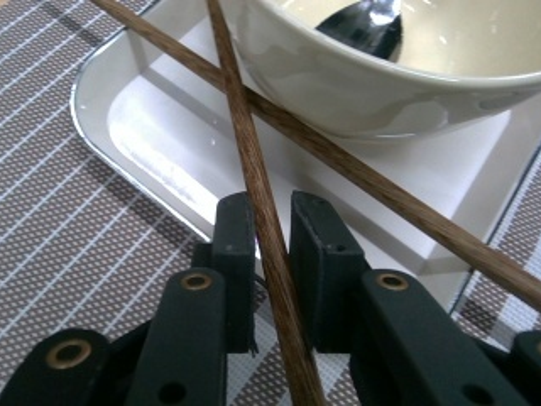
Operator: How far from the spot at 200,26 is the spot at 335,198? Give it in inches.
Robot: 3.9 in
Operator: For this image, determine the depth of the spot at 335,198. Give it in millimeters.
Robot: 143 mm
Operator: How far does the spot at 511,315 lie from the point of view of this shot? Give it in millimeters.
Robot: 137 mm
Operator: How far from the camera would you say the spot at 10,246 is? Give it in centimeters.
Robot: 12.3 cm
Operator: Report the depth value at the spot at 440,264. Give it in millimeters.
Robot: 136 mm
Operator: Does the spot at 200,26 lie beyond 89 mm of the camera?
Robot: yes
